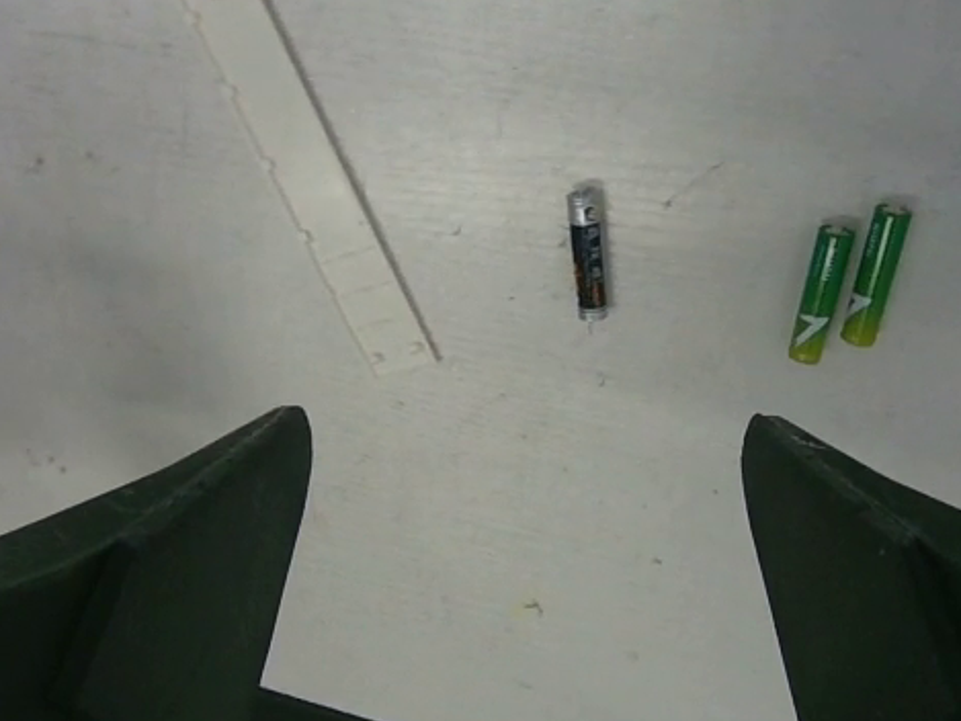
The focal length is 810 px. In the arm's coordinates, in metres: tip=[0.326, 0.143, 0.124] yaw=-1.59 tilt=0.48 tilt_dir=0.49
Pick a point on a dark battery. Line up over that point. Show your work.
Dark battery: at (587, 201)
Going straight down, the gripper lands at: (622, 222)
Offset right in the image ≈ -0.010 m
Offset up in the image ≈ 0.008 m
Image right, in the arm's axes = (cos(yaw), sin(yaw)) = (cos(-1.59), sin(-1.59)) = (-0.019, -1.000)
Image up, in the arm's axes = (-sin(yaw), cos(yaw)) = (1.000, -0.019)
Move = offset right × image right + offset up × image up = -0.010 × (-0.019, -1.000) + 0.008 × (1.000, -0.019) = (0.008, 0.010) m
Target = tip + move = (0.326, 0.143) + (0.008, 0.010) = (0.334, 0.153) m
Distance to move = √(0.008² + 0.010²) = 0.013 m
Already lined up (within 0.02 m)? 0.013 < 0.02, so yes
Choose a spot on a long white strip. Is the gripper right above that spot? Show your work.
Long white strip: at (230, 17)
Going straight down, the gripper lands at: (622, 222)
Offset right in the image ≈ -0.129 m
Offset up in the image ≈ 0.058 m
Image right, in the arm's axes = (cos(yaw), sin(yaw)) = (cos(-1.59), sin(-1.59)) = (-0.019, -1.000)
Image up, in the arm's axes = (-sin(yaw), cos(yaw)) = (1.000, -0.019)
Move = offset right × image right + offset up × image up = -0.129 × (-0.019, -1.000) + 0.058 × (1.000, -0.019) = (0.060, 0.128) m
Target = tip + move = (0.326, 0.143) + (0.060, 0.128) = (0.386, 0.271) m
Distance to move = √(0.060² + 0.128²) = 0.141 m
Lined up (within 0.02 m)? 0.141 ≥ 0.02, so no
